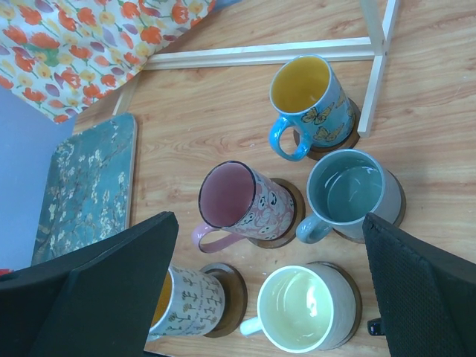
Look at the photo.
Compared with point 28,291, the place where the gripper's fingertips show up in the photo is higher.
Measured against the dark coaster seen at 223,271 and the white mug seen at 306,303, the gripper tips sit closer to the white mug.
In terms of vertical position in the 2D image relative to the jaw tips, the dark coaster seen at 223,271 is further down.
